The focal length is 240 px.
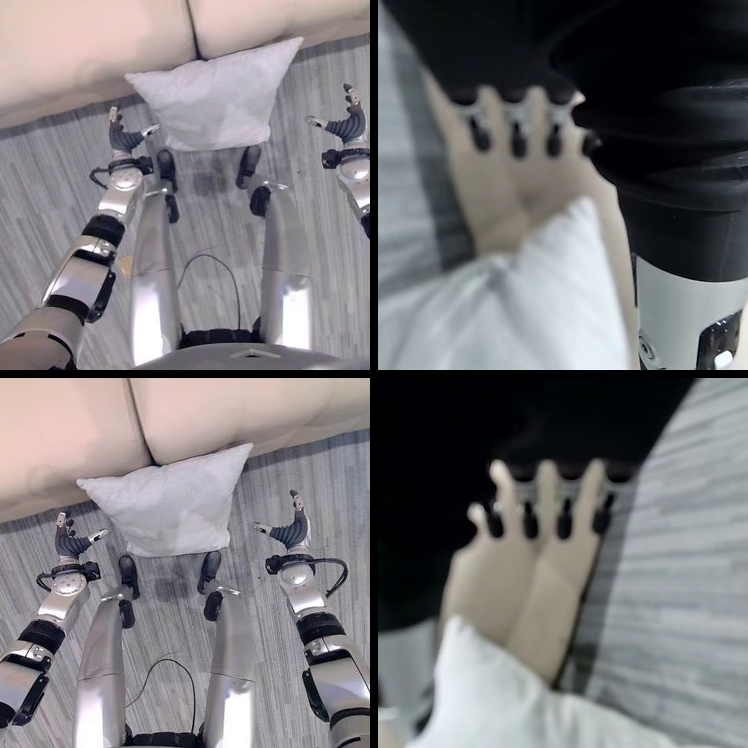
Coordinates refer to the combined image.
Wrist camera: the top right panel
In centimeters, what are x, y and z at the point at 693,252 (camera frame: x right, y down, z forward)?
(4.4, 2.3, 8.3)

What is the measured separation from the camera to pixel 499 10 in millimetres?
67

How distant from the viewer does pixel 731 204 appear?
6.8cm

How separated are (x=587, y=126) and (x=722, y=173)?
0.130ft

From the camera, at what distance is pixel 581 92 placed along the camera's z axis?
7.7cm

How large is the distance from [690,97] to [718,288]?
0.225ft

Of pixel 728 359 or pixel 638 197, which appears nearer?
pixel 638 197

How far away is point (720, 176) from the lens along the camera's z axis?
0.221 feet

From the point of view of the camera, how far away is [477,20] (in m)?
0.065

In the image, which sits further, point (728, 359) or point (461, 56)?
point (728, 359)

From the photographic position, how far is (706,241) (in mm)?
80

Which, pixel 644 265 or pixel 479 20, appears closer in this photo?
pixel 479 20

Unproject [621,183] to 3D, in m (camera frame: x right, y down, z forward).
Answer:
(0.018, 0.000, 0.077)

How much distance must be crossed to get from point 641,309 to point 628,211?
0.160 ft

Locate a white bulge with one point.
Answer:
[527, 308]

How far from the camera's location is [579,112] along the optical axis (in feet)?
0.254

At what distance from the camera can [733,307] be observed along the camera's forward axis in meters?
0.092

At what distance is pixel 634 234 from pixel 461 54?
0.088m
